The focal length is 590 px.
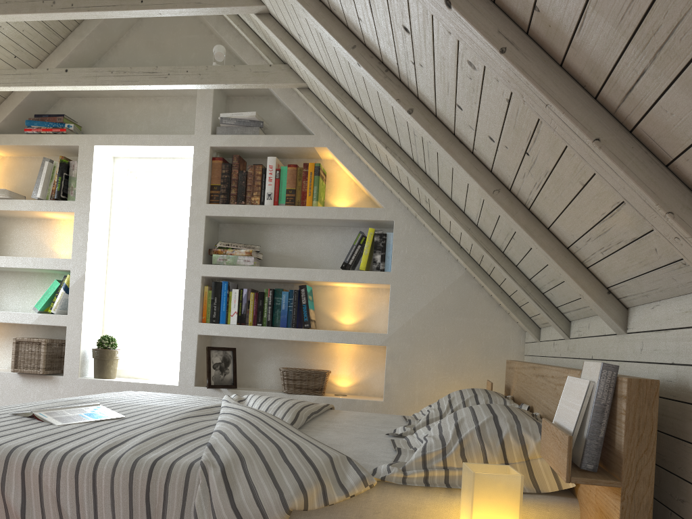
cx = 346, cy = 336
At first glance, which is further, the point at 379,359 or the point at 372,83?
the point at 379,359

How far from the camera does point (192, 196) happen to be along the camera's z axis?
3274 millimetres

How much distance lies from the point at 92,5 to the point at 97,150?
54.1 inches

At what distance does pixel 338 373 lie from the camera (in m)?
3.32

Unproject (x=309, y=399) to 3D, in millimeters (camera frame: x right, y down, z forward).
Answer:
(-195, 329, 3141)

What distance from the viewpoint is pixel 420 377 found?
3047 mm

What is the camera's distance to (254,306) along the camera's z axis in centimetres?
324

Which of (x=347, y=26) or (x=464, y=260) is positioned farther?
(x=464, y=260)

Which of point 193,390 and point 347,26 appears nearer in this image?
point 347,26

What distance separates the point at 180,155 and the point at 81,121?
0.71m

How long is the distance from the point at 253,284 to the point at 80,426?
187cm

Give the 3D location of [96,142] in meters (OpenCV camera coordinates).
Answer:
(-1.41, -1.11, 3.38)

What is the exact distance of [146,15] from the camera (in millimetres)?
2151

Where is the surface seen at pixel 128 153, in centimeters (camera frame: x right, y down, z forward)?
(-128, -107, 349)

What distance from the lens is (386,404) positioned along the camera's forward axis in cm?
307

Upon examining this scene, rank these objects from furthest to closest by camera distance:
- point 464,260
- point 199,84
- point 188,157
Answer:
point 188,157, point 199,84, point 464,260

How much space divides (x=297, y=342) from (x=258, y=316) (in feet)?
0.92

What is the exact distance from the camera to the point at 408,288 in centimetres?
307

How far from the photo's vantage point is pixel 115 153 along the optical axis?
351cm

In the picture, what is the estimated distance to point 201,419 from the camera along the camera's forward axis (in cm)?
191

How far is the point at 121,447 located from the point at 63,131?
8.86 feet

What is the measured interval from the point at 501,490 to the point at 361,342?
6.83 ft

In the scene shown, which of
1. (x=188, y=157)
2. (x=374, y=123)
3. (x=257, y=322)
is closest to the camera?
(x=374, y=123)
